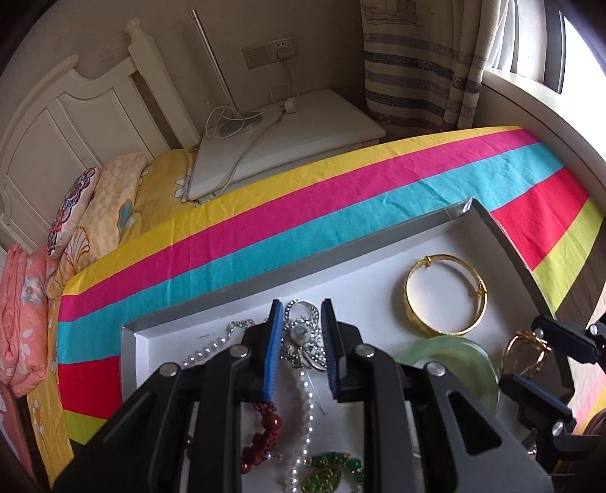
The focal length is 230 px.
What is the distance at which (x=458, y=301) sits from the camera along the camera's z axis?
0.424 ft

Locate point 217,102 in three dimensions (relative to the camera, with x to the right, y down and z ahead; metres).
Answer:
(-0.307, -0.534, 0.684)

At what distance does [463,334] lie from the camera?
116mm

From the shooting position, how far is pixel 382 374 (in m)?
0.065

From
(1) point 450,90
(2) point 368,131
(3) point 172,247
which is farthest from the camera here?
(2) point 368,131

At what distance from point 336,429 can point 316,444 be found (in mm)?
15

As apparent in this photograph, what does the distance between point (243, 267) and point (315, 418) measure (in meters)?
0.125

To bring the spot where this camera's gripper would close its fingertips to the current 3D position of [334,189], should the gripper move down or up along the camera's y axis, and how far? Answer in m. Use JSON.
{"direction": "up", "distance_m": 0.091}

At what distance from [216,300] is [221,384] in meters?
0.091

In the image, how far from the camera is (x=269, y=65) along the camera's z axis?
0.626 meters

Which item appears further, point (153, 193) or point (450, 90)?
point (153, 193)

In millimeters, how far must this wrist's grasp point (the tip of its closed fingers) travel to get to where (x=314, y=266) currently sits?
30

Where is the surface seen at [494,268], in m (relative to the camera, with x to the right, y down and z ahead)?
(0.139, 0.013, 0.126)

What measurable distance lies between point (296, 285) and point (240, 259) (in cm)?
6.3

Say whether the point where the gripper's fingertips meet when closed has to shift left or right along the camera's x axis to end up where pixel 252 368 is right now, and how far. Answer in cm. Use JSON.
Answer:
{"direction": "left", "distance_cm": 1.8}

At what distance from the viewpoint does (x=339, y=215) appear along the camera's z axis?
0.640ft

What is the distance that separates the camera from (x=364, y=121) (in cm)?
54.6

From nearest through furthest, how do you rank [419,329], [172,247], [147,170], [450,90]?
[419,329] → [172,247] → [450,90] → [147,170]

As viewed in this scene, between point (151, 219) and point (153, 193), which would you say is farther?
point (153, 193)

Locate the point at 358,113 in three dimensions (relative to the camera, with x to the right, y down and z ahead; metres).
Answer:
(0.161, -0.390, 0.578)

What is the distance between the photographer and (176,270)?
0.200 metres

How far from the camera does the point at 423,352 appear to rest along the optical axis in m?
0.104

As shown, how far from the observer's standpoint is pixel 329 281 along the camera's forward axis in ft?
0.514

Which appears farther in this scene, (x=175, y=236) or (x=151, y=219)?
(x=151, y=219)

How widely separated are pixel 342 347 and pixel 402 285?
3.23 inches

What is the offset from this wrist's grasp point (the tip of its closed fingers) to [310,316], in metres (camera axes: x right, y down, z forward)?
(0.006, 0.007, 0.014)

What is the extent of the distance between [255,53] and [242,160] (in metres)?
0.450
